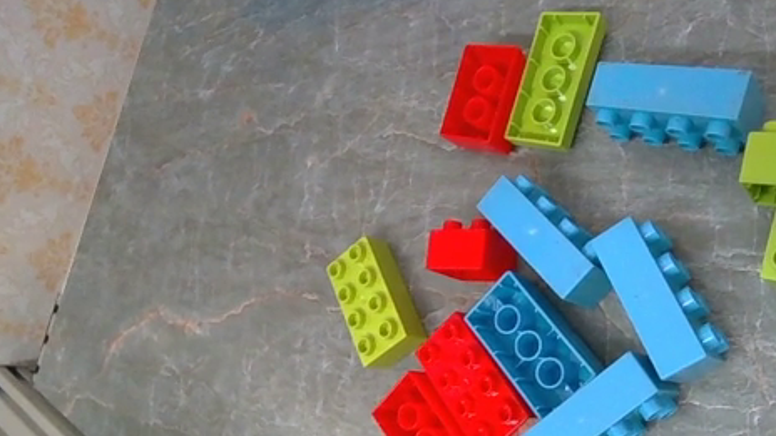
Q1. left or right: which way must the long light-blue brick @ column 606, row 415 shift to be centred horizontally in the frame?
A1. Left

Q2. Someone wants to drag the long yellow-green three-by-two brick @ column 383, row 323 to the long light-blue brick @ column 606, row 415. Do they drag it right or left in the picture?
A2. Right

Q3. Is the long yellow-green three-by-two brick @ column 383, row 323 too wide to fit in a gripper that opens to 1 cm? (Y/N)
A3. Y

